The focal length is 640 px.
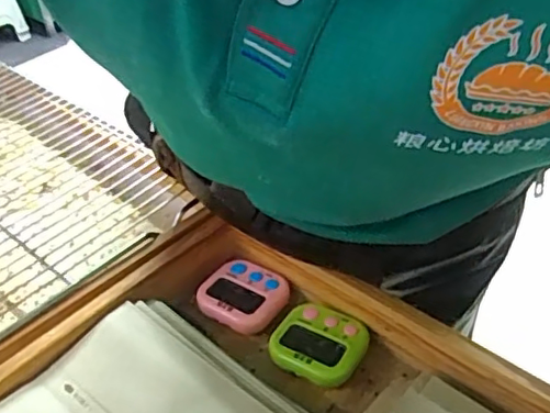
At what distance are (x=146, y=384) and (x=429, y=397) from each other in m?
0.186

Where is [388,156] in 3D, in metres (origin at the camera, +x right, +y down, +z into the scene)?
(0.046, -0.020, 0.258)

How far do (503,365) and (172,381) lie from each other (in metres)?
0.214

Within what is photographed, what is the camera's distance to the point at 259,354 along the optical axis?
0.476m

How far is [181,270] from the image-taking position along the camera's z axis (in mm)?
501

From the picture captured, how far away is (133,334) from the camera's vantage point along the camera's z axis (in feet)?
1.478

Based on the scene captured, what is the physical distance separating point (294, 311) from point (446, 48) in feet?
1.010

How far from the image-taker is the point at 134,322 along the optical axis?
456mm

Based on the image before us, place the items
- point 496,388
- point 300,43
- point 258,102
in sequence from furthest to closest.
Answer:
point 496,388
point 258,102
point 300,43

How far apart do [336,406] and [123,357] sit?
0.492 feet

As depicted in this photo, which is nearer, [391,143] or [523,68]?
[523,68]

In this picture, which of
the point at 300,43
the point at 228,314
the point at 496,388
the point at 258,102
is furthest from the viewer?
the point at 228,314

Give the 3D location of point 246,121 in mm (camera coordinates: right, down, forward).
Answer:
(-12, -35, 264)

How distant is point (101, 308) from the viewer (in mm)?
465

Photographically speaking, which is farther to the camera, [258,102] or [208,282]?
[208,282]

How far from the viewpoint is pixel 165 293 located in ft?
1.590

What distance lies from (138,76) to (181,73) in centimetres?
3.9

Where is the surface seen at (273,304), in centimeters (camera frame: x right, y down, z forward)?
(-0.1, 7.6, 49.3)

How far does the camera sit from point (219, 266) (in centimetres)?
51.1

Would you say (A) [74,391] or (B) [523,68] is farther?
(A) [74,391]

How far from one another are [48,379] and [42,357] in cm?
1.7

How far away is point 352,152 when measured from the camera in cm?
26.0

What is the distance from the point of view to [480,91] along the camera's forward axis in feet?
0.696
